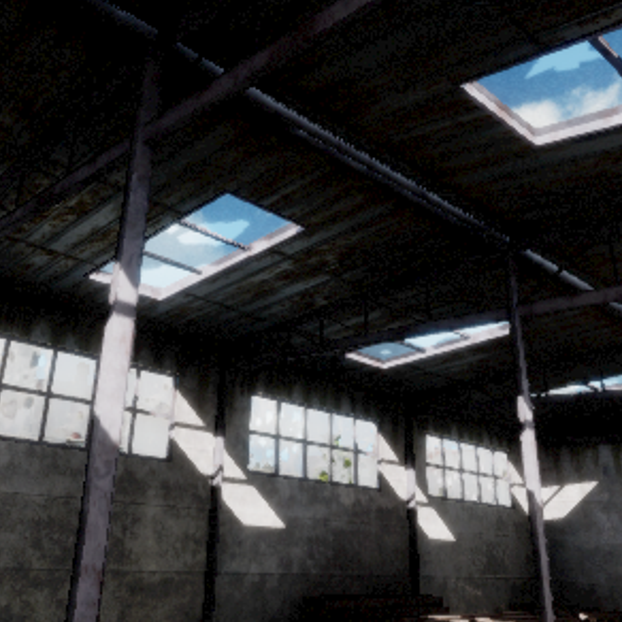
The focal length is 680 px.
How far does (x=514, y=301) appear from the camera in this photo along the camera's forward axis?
12.7 m

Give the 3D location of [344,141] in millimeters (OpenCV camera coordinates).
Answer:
(438, -2485, 9780)

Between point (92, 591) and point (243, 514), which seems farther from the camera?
point (243, 514)

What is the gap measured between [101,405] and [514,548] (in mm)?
23916

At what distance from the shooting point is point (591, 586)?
86.9ft

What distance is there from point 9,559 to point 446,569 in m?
14.9

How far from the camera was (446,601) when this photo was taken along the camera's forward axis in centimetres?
2322

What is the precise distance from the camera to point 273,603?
58.6 ft

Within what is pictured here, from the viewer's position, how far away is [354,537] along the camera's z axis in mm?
20559

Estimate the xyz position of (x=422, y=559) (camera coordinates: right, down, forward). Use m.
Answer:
(3.27, 7.52, 22.74)

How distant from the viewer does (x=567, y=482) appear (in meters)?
27.7

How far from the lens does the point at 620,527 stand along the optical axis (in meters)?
26.2

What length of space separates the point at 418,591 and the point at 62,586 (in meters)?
11.7

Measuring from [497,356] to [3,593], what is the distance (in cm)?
1369

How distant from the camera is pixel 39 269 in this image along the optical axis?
43.1ft

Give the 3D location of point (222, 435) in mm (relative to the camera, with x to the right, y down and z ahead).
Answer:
(-2290, 3007, 17220)

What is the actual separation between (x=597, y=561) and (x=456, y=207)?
1939 centimetres

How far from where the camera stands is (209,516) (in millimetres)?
16794

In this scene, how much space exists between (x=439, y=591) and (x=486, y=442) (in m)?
6.08
